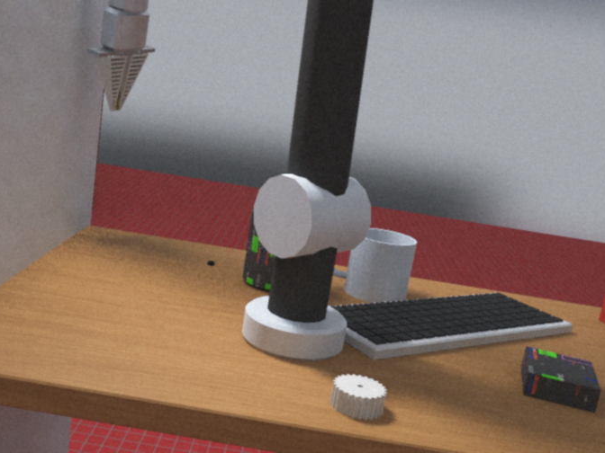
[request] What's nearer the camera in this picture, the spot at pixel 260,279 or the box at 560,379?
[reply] the box at 560,379
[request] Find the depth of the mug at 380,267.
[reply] about 101.8 centimeters
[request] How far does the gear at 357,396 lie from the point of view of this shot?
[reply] about 67.6 centimeters
